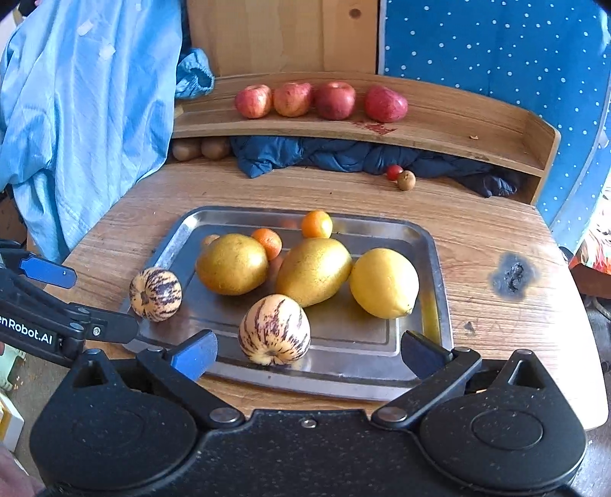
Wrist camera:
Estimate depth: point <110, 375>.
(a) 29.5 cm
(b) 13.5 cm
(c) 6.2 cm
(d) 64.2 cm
(c) 6.2 cm
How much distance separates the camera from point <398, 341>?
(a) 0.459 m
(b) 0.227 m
(b) 0.227 m
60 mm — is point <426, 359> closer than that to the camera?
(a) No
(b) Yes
(a) No
